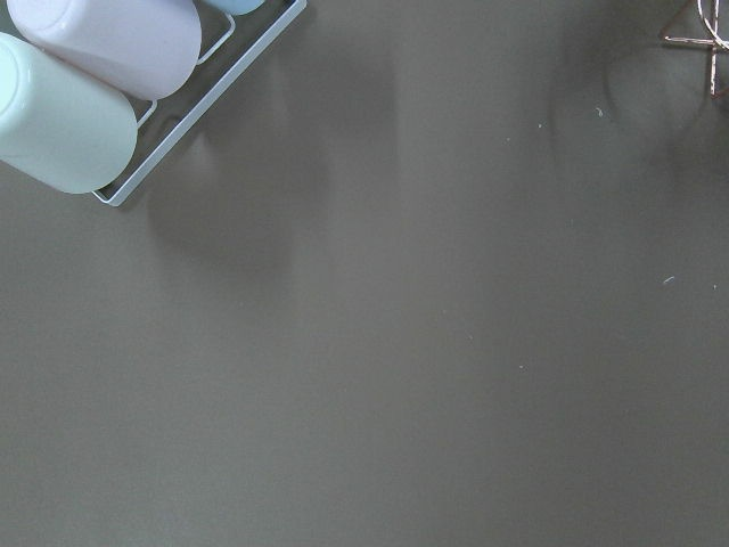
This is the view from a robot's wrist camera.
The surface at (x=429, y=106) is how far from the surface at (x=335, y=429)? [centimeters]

Close to 25.7 cm.

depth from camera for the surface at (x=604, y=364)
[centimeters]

Depth: 38.9 cm.

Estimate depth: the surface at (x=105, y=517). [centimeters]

Its depth is about 40.1 cm.

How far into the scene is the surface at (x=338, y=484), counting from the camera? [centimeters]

The surface at (x=338, y=484) sits about 39.3 cm away.

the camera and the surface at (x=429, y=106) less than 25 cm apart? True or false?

False

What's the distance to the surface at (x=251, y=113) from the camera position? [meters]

Maybe 0.419 m.

